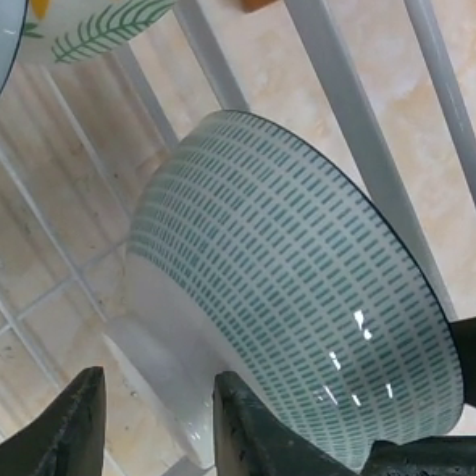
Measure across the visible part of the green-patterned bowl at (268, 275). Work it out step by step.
Real span ≈ 7.0 cm
Edges: (158, 407), (387, 227)
Span in pixels = √((387 − 158)² + (407 − 227)²) = 291 px
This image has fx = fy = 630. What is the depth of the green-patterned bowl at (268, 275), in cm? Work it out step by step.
Distance = focal length × real span ÷ span in pixels = 630 × 7.0 ÷ 291 = 15.2 cm
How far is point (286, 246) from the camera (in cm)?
14.0
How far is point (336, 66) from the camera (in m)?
0.173
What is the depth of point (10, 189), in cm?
24.6
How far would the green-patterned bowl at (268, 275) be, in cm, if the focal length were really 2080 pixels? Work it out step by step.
Distance = focal length × real span ÷ span in pixels = 2080 × 7.0 ÷ 291 = 50.0 cm
